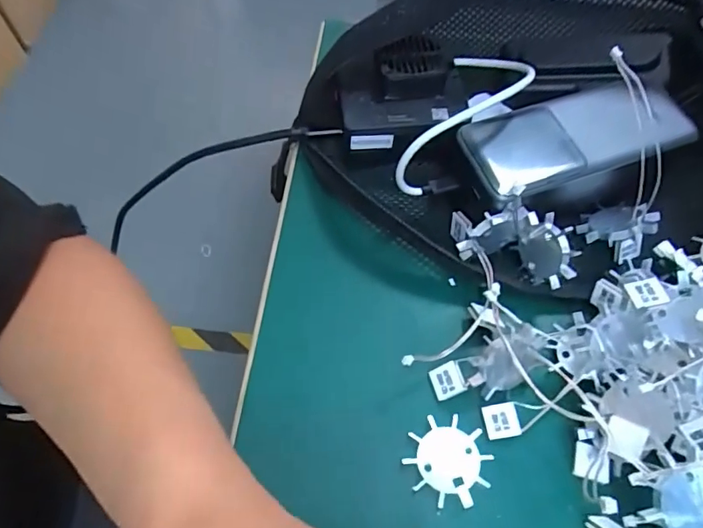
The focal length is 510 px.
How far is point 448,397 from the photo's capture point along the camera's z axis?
0.831ft

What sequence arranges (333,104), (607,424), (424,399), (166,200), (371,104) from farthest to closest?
1. (166,200)
2. (333,104)
3. (371,104)
4. (424,399)
5. (607,424)

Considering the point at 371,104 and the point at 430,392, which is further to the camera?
the point at 371,104

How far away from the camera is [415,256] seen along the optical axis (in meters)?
0.30

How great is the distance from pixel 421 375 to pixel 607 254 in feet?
0.42

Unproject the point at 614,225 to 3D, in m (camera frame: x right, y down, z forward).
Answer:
(0.147, -0.022, 0.284)

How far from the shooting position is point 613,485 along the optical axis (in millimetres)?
234

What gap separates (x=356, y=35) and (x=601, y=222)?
19.8cm

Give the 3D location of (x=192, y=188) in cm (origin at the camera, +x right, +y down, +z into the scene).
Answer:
(-12.0, -5.7, 38.5)

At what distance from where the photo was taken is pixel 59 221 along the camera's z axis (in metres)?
0.29

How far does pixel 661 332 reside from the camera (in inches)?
9.85

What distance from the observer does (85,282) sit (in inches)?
10.67

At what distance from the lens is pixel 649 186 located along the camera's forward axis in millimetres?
285

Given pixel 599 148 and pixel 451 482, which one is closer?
pixel 451 482

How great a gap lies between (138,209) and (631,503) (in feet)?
1.26

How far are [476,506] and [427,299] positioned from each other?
0.11 metres

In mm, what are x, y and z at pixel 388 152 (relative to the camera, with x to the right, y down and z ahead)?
(23, -70, 318)

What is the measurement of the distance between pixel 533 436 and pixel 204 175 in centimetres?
27.3

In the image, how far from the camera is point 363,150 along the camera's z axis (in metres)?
0.31

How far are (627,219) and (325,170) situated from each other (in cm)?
17.5

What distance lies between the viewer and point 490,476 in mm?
237

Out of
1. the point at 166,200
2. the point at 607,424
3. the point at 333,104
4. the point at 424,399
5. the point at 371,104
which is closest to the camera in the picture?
the point at 607,424

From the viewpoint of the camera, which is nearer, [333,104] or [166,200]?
[333,104]
